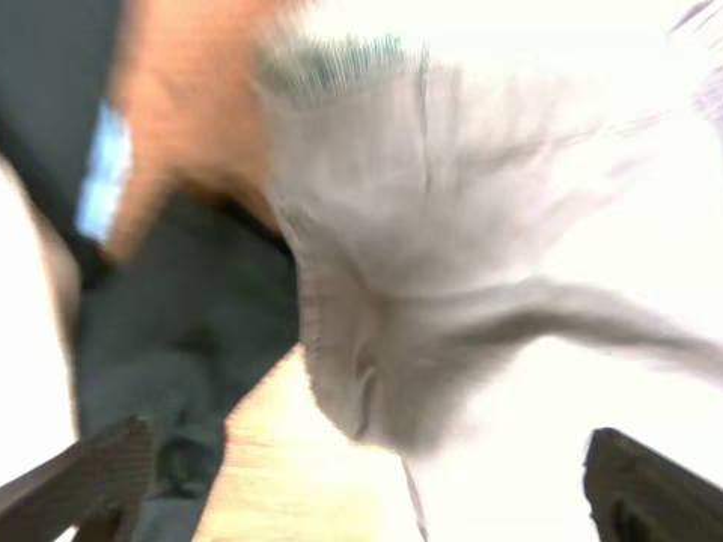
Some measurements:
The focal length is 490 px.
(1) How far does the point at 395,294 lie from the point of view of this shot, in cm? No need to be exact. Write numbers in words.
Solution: Twenty-two centimetres
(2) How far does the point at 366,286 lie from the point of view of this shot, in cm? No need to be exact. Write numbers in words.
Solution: Twenty-two centimetres
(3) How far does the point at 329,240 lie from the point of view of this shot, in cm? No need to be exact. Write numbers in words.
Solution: Twenty-one centimetres
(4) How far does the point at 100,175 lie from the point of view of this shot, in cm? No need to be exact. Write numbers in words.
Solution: Twenty-two centimetres
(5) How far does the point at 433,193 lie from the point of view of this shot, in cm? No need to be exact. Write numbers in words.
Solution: Twenty centimetres
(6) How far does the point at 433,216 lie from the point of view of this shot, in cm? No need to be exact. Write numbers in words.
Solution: Twenty-one centimetres
